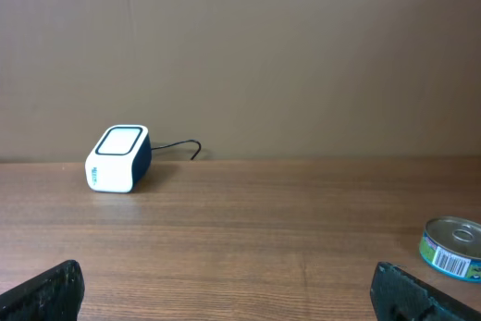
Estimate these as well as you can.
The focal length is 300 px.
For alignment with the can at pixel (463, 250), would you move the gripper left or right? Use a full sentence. Relative to my fingers, the can at pixel (463, 250) is on my right.
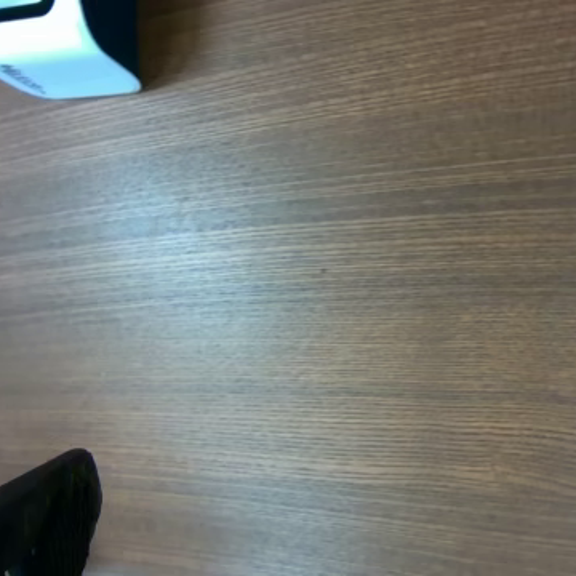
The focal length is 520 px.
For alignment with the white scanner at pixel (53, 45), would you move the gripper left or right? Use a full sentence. Relative to my fingers, the white scanner at pixel (53, 45) is on my left.
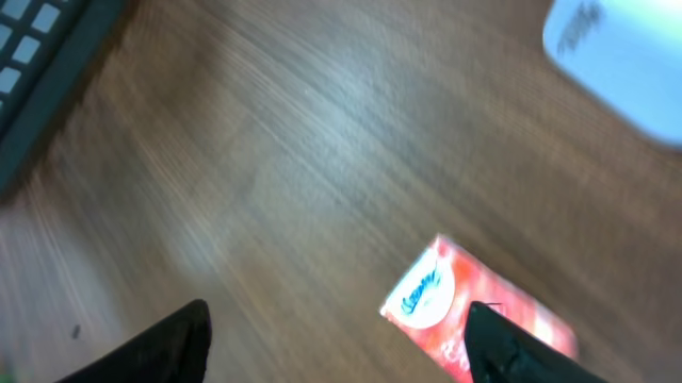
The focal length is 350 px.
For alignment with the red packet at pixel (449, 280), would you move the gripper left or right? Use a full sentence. Relative to my fingers, the red packet at pixel (449, 280) is on my right.
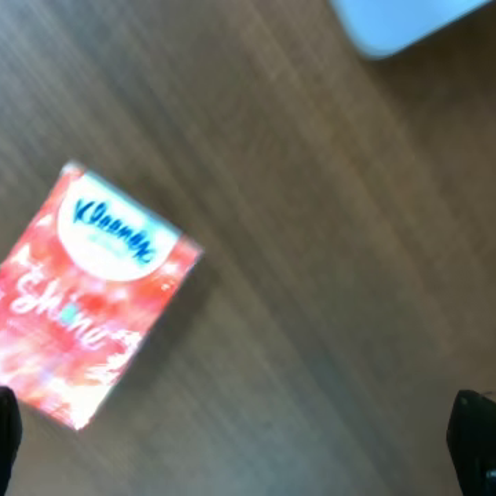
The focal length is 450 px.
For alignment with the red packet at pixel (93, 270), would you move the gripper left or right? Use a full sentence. Relative to my fingers, the red packet at pixel (93, 270) is on my left.
